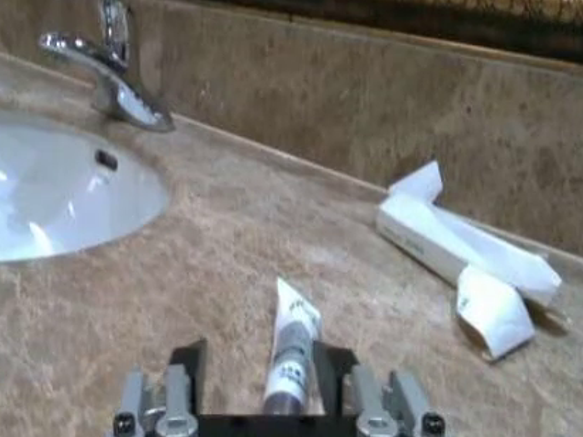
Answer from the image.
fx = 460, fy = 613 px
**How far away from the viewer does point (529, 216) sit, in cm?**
I'd say 47.4 cm.

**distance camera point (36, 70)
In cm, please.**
The depth is 84.4 cm.

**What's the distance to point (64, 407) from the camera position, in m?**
It's roughly 0.217 m from the lens.

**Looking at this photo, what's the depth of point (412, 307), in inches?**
Maybe 13.6 in.

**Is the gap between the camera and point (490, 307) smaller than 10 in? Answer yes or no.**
no

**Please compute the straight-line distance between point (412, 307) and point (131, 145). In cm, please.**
Best guess: 38.3 cm.

